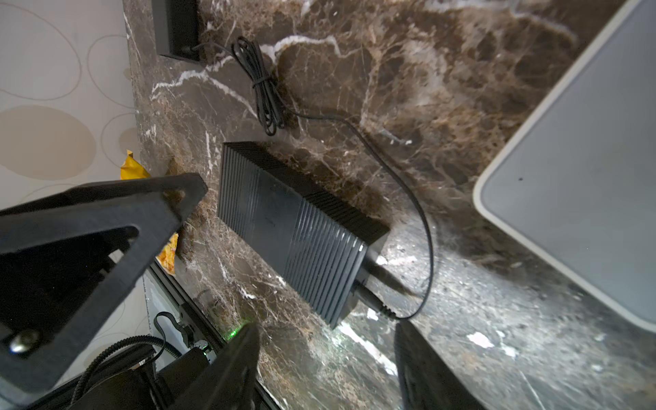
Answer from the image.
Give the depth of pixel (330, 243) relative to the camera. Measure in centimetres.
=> About 13.5 centimetres
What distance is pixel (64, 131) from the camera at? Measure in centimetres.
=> About 35.7 centimetres
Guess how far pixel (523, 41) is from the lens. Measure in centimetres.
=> About 9.1 centimetres
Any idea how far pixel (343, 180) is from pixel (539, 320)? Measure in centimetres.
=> About 11.8 centimetres
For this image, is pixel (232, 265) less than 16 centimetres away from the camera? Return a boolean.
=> False
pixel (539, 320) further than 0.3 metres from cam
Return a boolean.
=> False
